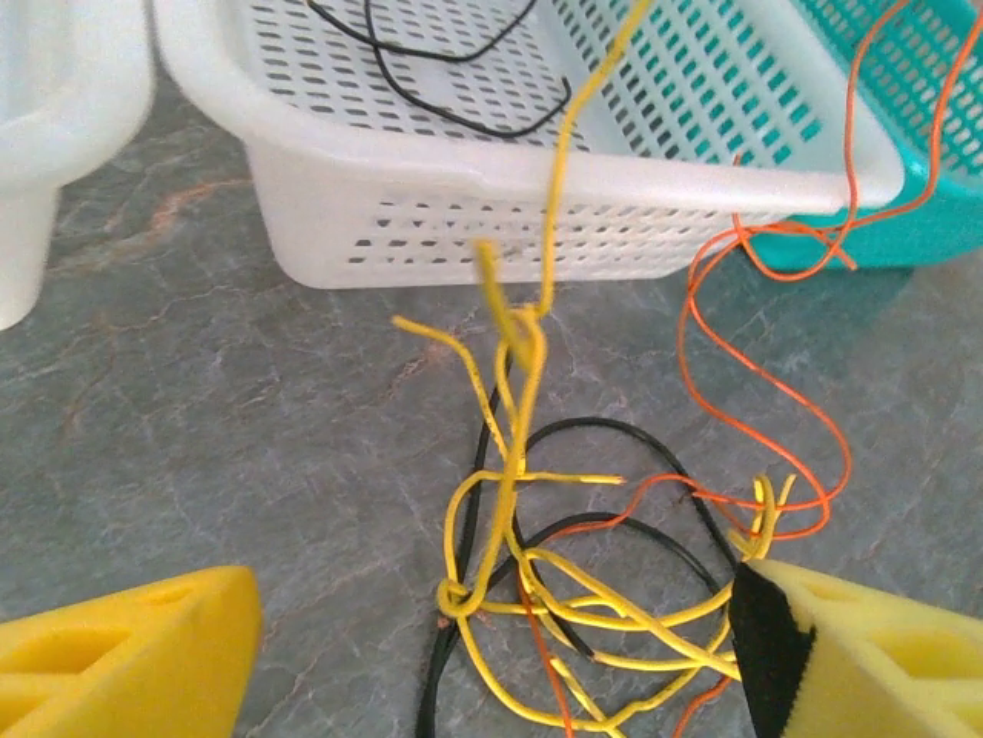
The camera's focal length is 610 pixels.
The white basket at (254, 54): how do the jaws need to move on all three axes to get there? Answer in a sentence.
The three-part move needed to put the fingertips on the white basket at (254, 54) is 109mm left, 82mm up and 235mm forward.
